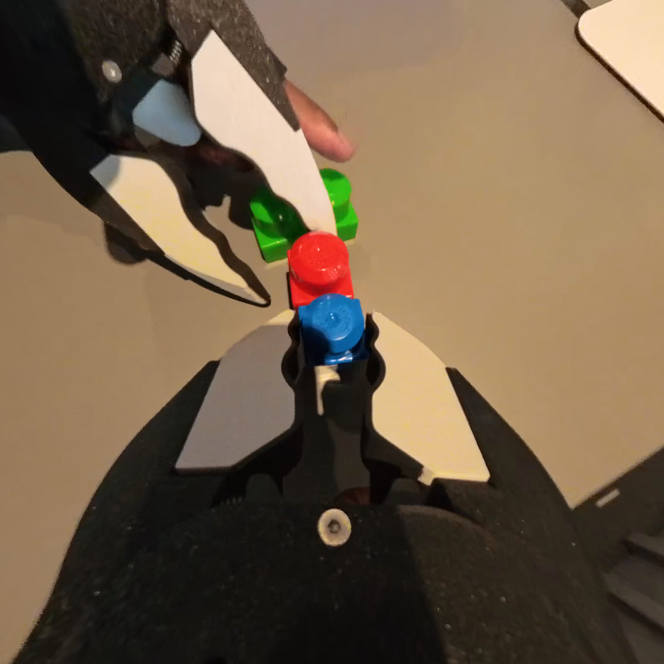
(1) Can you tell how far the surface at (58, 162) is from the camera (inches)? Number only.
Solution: 4.5
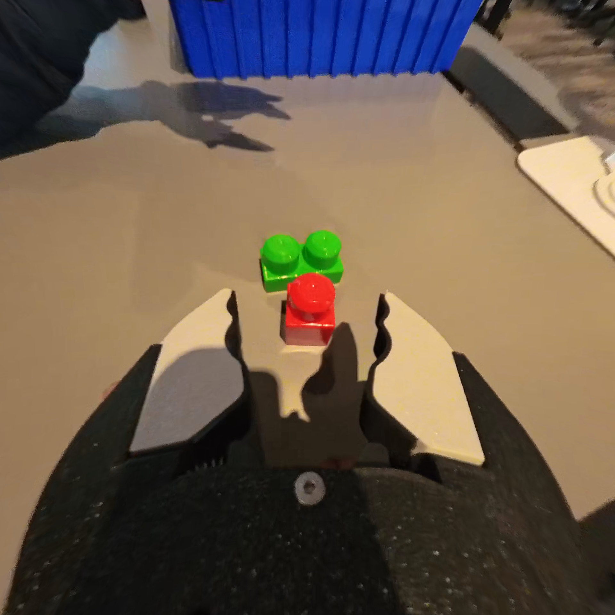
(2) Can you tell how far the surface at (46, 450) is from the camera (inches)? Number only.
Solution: 6.0
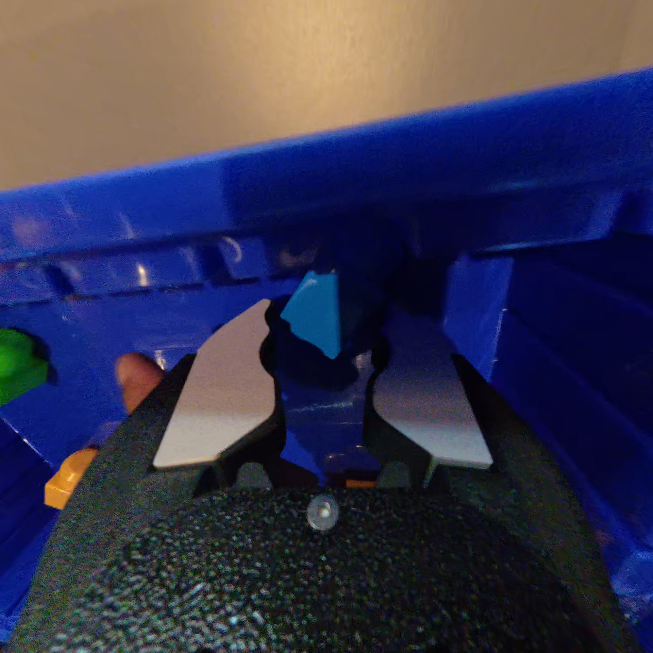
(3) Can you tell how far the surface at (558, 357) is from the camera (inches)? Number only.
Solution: 4.1
